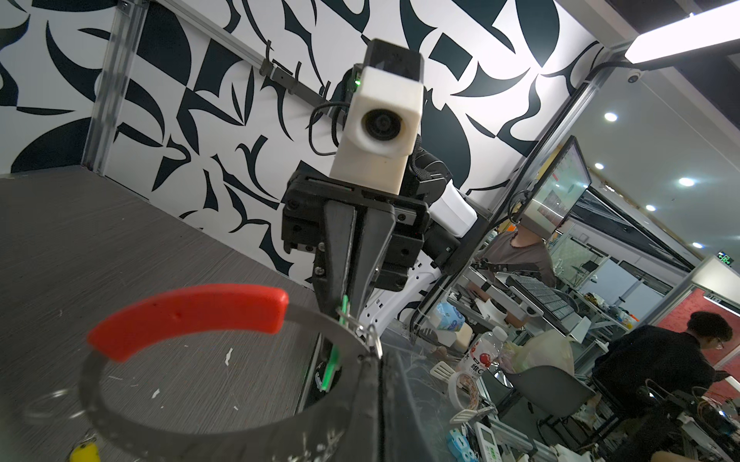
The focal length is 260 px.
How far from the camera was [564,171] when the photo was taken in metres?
0.611

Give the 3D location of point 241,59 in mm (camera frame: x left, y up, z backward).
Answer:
(346, 377, -645)

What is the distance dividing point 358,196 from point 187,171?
0.776m

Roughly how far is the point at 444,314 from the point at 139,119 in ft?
3.330

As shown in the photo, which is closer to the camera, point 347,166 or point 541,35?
point 347,166

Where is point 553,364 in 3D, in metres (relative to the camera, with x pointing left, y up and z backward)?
(-0.790, -0.614, -1.178)

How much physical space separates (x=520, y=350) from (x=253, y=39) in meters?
1.634

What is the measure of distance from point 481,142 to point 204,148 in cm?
76.0

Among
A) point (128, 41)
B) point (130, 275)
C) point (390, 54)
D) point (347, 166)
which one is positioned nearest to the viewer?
point (390, 54)

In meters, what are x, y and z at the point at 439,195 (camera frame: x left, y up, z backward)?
(-0.069, 0.027, -0.298)

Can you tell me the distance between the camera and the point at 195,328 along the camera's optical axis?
4.10 inches

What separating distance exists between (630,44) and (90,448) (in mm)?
1117

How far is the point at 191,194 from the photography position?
0.746m

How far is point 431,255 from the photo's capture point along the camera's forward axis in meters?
0.496

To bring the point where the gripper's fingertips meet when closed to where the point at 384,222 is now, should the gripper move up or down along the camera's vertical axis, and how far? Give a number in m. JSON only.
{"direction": "up", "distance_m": 0.050}

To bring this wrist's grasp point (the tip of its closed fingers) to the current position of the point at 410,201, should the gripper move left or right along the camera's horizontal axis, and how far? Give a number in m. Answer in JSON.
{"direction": "right", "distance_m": 0.023}

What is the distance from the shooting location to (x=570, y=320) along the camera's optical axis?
1.908 feet

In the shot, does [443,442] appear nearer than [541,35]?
Yes

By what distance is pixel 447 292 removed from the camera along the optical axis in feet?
2.713

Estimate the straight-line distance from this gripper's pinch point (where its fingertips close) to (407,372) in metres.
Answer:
0.692

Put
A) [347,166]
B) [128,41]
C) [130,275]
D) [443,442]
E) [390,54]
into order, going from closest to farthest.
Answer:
[390,54] → [347,166] → [130,275] → [443,442] → [128,41]

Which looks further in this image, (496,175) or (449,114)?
(496,175)

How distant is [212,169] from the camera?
72.6 cm

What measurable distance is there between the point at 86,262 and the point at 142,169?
13.58 inches

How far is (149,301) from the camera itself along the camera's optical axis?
3.97 inches

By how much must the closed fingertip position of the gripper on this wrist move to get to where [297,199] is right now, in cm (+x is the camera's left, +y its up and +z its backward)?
(5.0, 6.3, -6.7)

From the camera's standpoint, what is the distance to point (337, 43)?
63.5 cm
